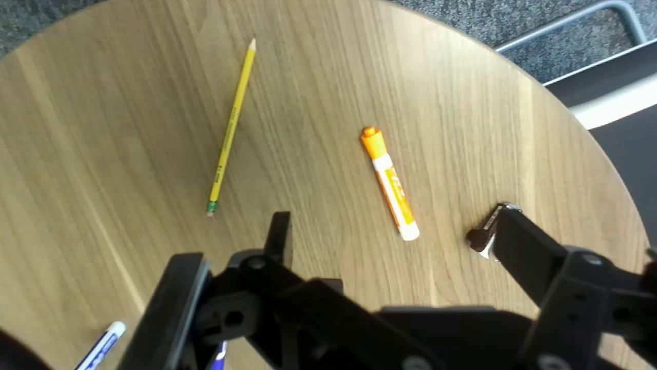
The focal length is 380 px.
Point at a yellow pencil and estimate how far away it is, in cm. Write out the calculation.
Position in the image: (231, 128)
Edge pixels: (209, 215), (254, 38)
Size in the image = √((254 - 209)² + (215 - 38)²) = 183 px
True size ≈ 18.8 cm
Distance = focal length × true size / size in the image = 380 × 18.8 / 183 = 39.0 cm
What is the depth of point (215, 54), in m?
0.35
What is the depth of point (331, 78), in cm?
34.8
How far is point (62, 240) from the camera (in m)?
0.43
